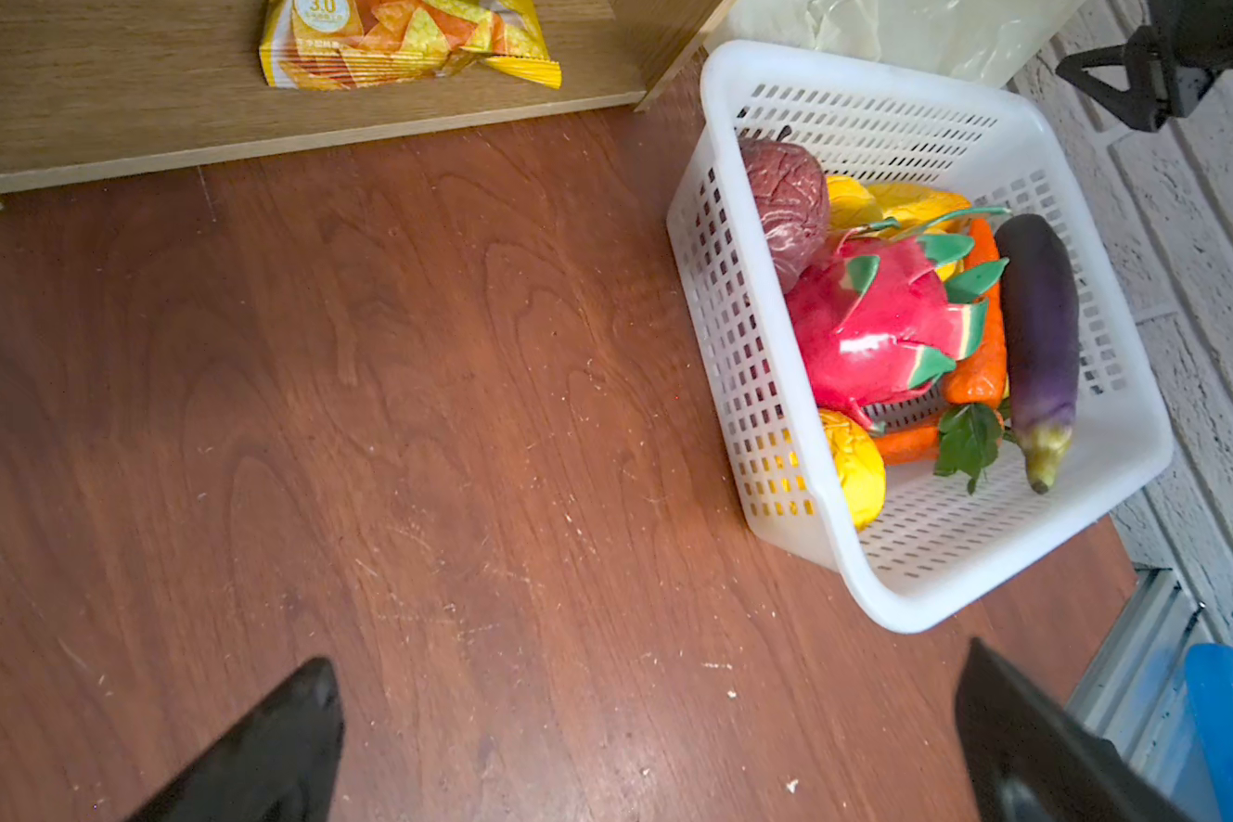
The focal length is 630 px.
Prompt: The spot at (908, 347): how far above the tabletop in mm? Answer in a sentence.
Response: It's 93mm up.

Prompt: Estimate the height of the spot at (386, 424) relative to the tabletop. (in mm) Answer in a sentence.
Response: Its height is 0mm.

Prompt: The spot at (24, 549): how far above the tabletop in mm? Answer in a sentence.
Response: It's 0mm up.

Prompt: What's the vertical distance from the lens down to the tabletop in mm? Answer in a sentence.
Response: The camera is at 293mm.

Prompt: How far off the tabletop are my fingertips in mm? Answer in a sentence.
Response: The tips are 201mm up.

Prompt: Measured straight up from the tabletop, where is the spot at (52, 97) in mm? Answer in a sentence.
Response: Its height is 20mm.

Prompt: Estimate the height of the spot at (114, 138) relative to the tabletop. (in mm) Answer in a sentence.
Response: Its height is 18mm.

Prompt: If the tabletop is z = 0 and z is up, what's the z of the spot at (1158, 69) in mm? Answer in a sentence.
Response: Its height is 190mm.

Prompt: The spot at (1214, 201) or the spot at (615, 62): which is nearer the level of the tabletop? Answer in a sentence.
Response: It's the spot at (615, 62).

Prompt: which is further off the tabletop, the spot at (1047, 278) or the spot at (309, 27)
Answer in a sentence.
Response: The spot at (1047, 278) is higher.

